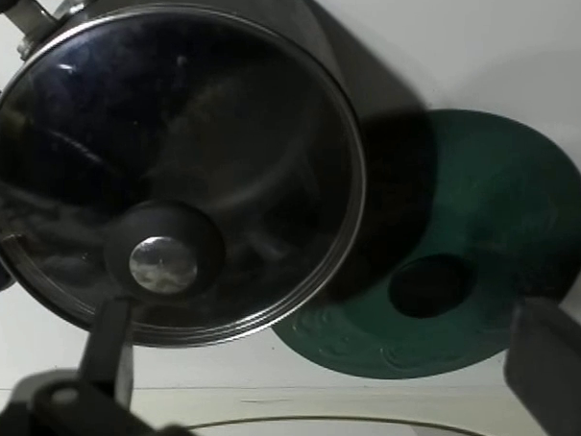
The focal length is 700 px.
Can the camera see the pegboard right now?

no

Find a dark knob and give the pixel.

column 163, row 256

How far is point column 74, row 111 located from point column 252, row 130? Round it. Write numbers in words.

eight centimetres

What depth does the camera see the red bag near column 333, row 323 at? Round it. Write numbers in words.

not in the image

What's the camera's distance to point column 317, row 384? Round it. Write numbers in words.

sixty centimetres

